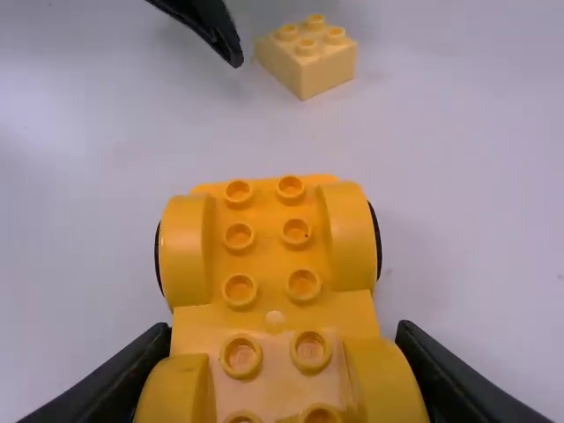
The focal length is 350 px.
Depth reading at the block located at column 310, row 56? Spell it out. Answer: sixteen centimetres
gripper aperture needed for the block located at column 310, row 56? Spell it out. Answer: four centimetres
